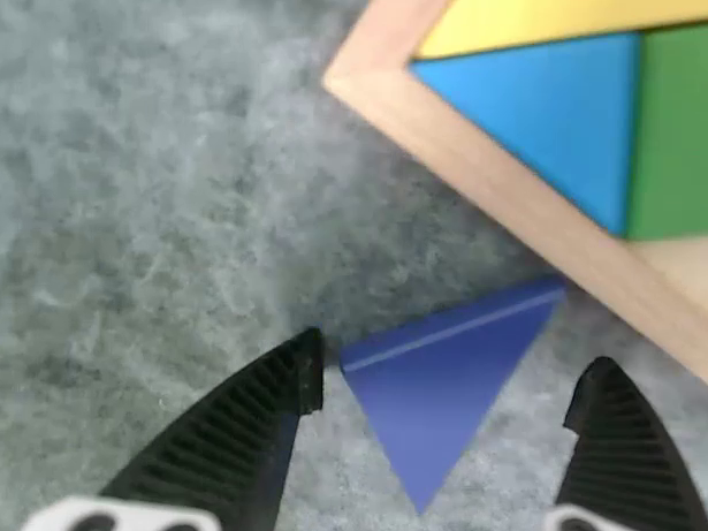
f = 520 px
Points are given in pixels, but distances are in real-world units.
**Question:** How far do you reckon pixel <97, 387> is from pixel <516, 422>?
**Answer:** 107 mm

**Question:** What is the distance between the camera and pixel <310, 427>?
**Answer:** 139 mm

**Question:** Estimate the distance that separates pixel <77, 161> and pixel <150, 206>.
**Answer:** 16 mm

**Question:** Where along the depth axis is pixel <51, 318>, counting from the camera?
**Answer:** 124 mm

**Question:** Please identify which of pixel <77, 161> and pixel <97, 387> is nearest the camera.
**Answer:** pixel <77, 161>

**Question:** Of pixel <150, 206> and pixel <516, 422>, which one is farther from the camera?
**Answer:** pixel <516, 422>

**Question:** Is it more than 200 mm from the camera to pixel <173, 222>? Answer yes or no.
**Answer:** no

